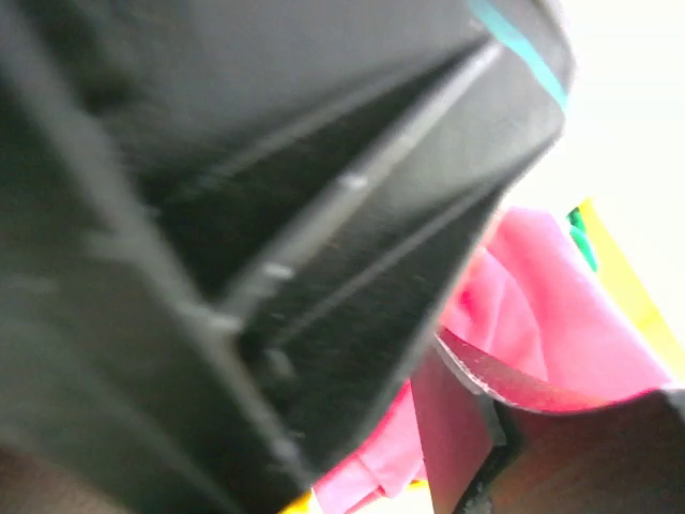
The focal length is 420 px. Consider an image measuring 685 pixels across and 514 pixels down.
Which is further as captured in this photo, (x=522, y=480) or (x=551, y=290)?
(x=551, y=290)

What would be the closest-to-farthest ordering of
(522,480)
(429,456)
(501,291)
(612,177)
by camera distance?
(522,480)
(429,456)
(501,291)
(612,177)

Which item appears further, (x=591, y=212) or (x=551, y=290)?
(x=591, y=212)

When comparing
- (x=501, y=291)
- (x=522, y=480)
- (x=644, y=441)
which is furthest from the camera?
(x=501, y=291)

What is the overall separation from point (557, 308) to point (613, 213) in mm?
101

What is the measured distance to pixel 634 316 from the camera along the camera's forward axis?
22.8 cm

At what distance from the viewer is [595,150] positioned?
238 millimetres

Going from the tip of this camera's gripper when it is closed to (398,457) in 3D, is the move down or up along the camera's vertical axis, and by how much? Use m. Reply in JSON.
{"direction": "down", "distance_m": 0.072}

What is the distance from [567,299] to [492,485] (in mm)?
144

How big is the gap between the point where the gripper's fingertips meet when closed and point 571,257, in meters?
0.12

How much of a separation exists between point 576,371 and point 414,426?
0.252 feet

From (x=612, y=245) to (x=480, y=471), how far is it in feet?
0.71

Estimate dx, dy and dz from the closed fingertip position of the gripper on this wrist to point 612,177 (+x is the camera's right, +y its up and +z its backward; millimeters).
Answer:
(155, 66, -85)

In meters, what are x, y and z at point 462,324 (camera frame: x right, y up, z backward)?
(0.052, -0.029, -0.179)

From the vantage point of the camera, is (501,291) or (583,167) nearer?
(501,291)

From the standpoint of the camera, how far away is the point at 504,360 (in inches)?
7.22

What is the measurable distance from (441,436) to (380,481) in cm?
12.0

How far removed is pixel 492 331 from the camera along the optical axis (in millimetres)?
178

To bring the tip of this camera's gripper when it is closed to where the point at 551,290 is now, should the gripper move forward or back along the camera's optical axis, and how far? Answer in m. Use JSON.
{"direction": "forward", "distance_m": 0.037}

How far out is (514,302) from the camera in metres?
0.18

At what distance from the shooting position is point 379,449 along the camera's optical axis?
0.20 m

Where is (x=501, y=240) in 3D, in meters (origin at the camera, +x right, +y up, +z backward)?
(0.076, 0.008, -0.197)

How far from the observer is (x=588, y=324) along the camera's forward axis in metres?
0.19

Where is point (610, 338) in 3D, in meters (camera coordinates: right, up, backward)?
(0.121, -0.036, -0.185)

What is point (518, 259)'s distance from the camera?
0.630 feet

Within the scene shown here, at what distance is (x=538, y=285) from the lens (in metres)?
0.19
